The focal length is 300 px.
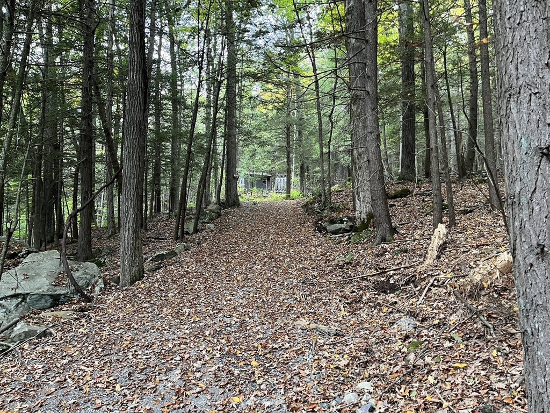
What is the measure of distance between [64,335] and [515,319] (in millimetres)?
7123

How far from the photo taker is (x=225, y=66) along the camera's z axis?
11.9m

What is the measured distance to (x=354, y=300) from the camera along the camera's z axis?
5719 mm

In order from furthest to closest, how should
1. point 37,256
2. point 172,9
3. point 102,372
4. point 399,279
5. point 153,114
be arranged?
point 153,114, point 172,9, point 37,256, point 399,279, point 102,372

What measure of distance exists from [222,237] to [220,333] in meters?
6.35

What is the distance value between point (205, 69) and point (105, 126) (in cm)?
576

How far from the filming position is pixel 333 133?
80.2 ft

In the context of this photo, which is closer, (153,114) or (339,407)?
(339,407)

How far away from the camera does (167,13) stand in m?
10.8

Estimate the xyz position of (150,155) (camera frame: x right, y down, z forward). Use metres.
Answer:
(-5.99, -2.44, 14.46)

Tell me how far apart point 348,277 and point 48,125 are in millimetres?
11790

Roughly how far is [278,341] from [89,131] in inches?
354

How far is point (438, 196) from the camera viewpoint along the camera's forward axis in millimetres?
6625

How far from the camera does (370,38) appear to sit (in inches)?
276

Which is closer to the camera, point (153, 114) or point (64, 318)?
point (64, 318)

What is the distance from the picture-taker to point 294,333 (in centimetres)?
494

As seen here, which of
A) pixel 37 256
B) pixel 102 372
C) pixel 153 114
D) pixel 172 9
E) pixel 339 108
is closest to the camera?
pixel 102 372

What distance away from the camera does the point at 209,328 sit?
5.35 m

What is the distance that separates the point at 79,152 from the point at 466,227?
12981mm

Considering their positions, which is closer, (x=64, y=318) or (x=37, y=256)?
(x=64, y=318)

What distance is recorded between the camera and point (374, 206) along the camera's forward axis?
7.34m

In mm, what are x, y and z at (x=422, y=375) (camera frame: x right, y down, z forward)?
(1660, 1901, 3381)

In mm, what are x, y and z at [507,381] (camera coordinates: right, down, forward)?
(2262, 1699, 2918)
